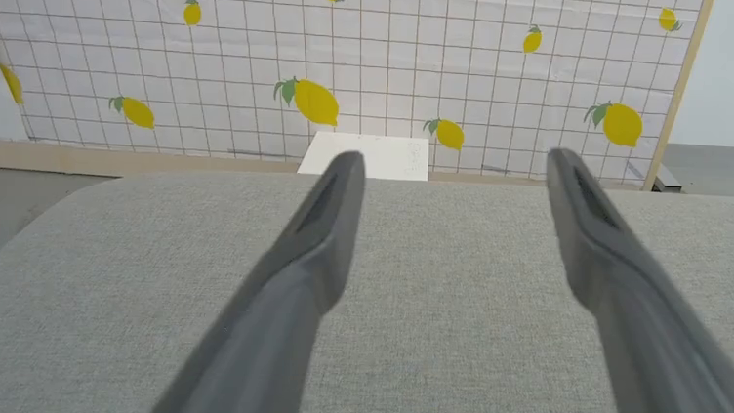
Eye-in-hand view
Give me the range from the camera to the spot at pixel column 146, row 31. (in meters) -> It's roughly 0.871 meters from the lens.
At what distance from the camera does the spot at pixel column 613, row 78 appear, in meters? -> 0.811 meters from the camera.
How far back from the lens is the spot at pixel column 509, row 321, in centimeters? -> Depth: 28.6 centimeters.
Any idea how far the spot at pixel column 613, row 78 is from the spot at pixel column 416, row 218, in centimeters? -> It comes to 64.8 centimeters.
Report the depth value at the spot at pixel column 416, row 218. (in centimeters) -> I'd say 37.7 centimeters.
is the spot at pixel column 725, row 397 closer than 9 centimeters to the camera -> yes
